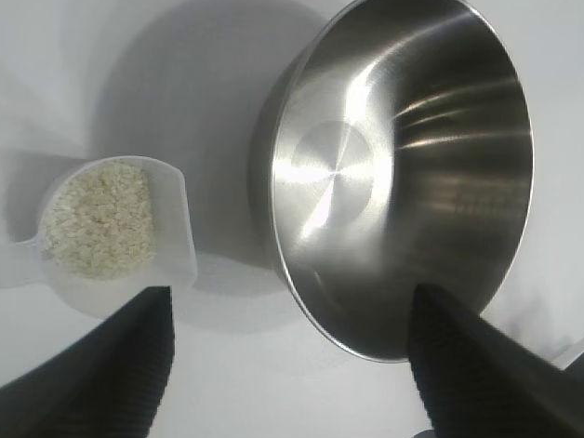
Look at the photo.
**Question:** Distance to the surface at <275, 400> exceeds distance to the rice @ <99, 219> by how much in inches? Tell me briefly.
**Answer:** In this image, the surface at <275, 400> is behind the rice @ <99, 219> by roughly 4.9 in.

